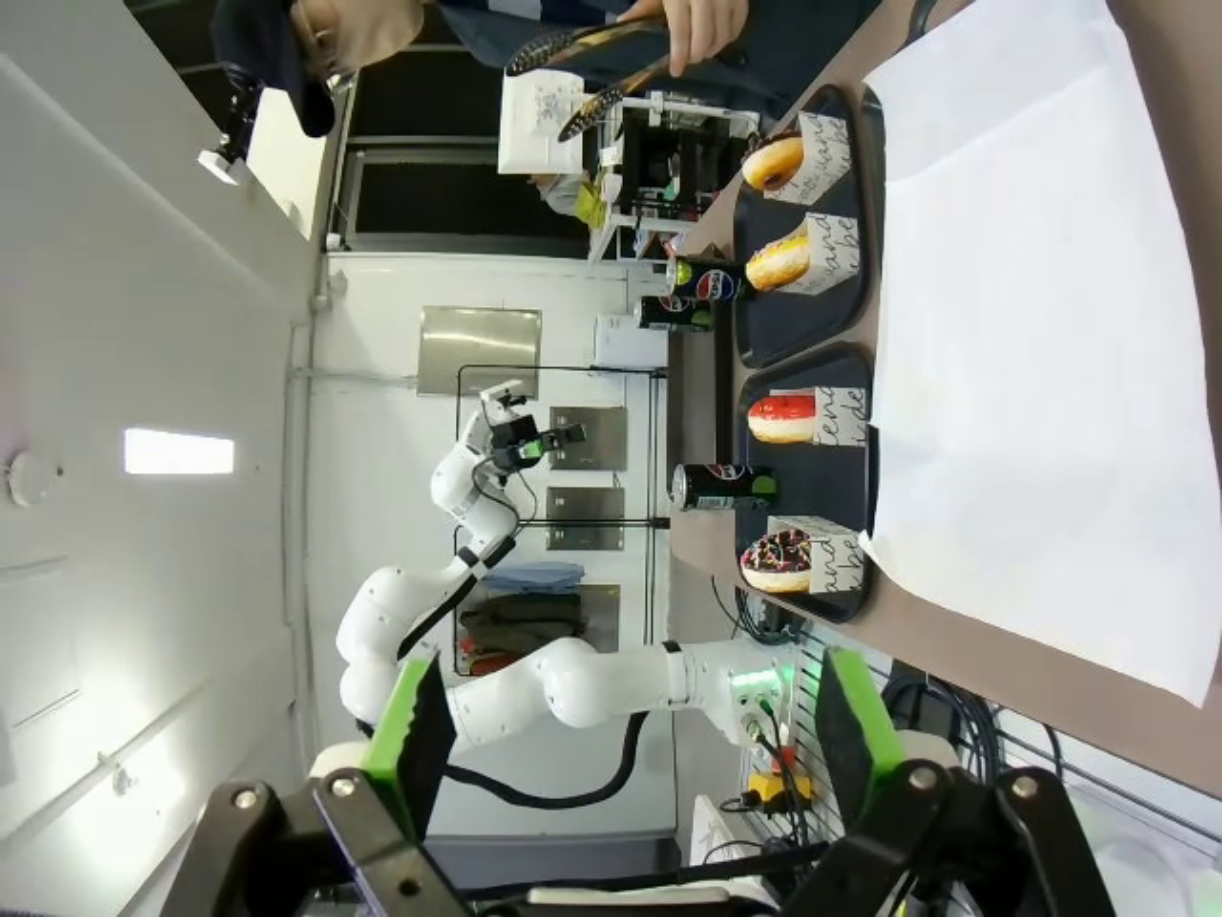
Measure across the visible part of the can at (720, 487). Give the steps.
Physical size ~ 12.3 cm
Edges: (673, 487), (776, 487)
Apparent size = 776 - 673 = 103 px
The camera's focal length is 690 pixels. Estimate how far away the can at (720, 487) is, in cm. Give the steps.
Depth = focal length * physical size / apparent size = 690 * 12.3 / 103 = 82.4 cm
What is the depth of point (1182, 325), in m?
0.24
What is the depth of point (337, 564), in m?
4.20
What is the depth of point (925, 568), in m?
0.46
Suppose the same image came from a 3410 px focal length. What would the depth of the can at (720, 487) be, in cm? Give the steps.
Depth = focal length * physical size / apparent size = 3410 * 12.3 / 103 = 407.2 cm
